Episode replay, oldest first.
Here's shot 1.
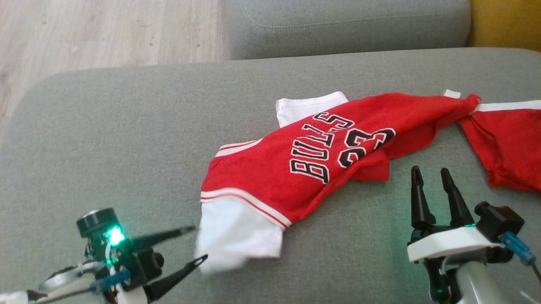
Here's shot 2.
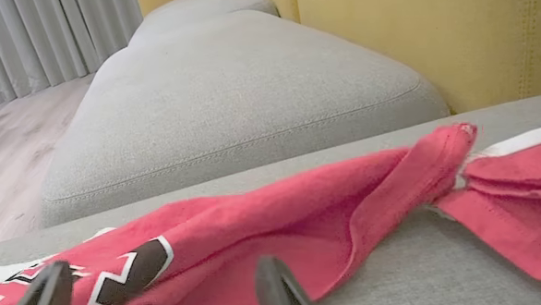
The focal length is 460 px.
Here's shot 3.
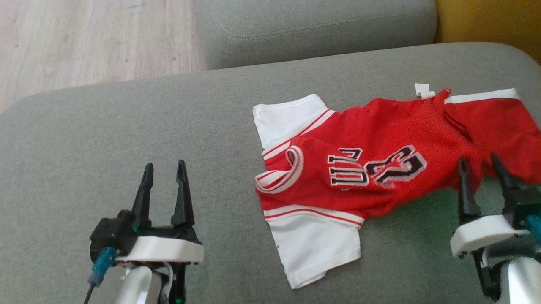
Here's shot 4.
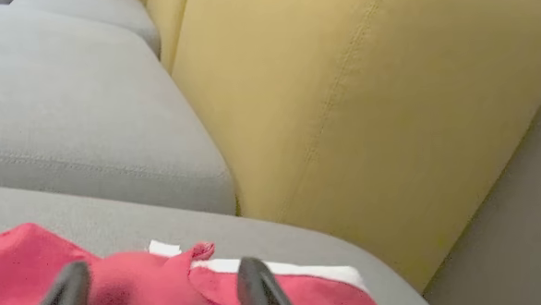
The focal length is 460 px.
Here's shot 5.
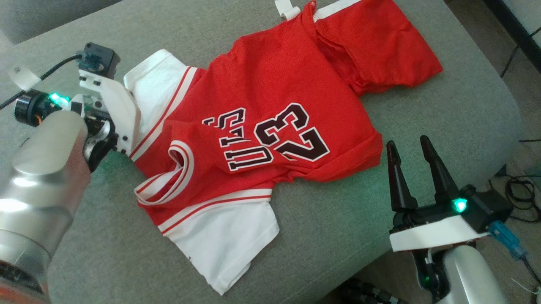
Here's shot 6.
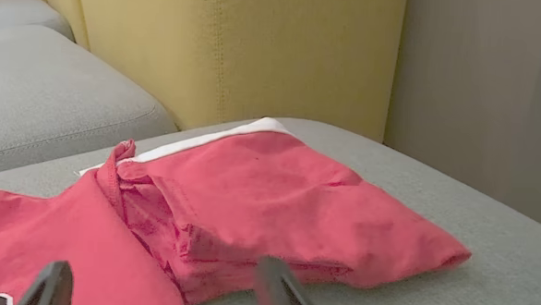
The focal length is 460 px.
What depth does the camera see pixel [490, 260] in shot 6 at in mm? Approximately 301 millimeters.
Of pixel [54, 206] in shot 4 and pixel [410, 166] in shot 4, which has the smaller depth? Pixel [54, 206] in shot 4.
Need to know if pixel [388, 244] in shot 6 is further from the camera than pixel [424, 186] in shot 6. No.
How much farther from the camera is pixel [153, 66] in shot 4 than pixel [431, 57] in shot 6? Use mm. 380 millimeters.
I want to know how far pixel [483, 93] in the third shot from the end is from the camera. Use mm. Approximately 639 millimeters.
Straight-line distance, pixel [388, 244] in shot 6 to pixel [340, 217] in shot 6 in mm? Approximately 31 millimeters.
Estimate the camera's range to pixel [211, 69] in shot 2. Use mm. Approximately 813 millimeters.
